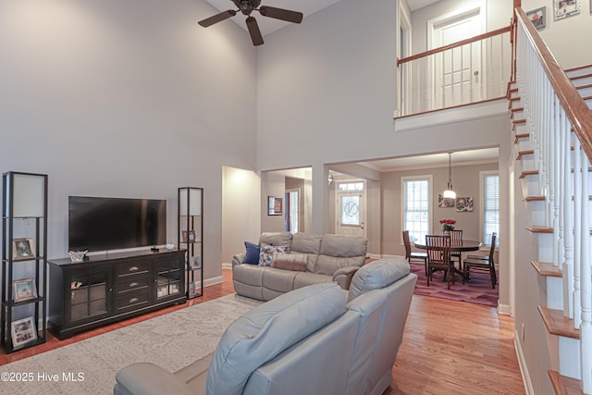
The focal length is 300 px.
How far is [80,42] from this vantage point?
150 inches

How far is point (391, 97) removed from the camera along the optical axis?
15.8 feet

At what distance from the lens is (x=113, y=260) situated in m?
3.56

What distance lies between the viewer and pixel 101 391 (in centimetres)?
225

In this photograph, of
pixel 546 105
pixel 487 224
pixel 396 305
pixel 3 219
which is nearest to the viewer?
pixel 546 105

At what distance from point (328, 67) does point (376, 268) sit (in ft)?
15.3

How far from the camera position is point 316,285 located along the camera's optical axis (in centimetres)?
147

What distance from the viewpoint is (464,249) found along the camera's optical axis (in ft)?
17.3

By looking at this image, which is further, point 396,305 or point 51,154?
point 51,154

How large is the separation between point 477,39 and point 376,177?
4.52m

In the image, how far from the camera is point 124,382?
1.30m

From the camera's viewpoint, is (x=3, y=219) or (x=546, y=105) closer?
(x=546, y=105)

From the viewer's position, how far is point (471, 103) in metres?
4.09

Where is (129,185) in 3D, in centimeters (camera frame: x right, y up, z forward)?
(-239, 17, 425)

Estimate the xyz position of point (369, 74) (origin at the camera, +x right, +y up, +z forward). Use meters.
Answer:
(1.25, 2.09, 5.05)

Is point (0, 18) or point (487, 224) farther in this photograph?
point (487, 224)

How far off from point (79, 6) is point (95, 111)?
1302 millimetres

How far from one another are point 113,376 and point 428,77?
5.62 meters

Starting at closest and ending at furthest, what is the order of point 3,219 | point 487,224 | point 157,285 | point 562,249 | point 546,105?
1. point 562,249
2. point 546,105
3. point 3,219
4. point 157,285
5. point 487,224

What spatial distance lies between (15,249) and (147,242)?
143 cm

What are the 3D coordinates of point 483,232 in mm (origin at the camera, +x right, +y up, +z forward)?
(4450, -835, 7066)

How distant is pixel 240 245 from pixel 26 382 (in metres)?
4.45

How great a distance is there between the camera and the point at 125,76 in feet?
13.9
